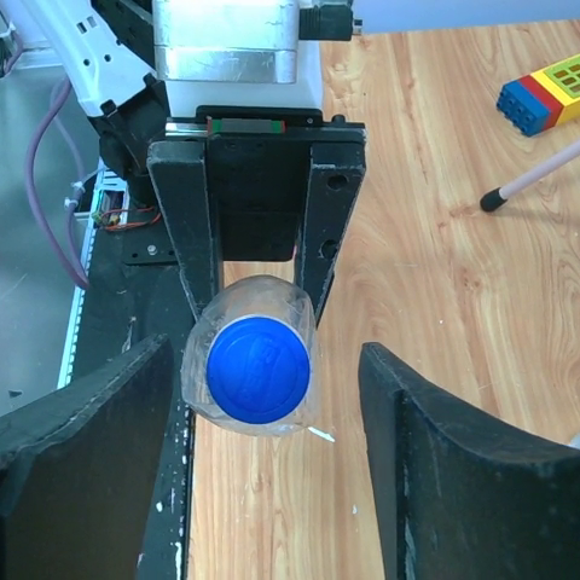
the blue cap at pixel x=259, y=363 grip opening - 1.1 inches
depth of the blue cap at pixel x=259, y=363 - 5.6 inches
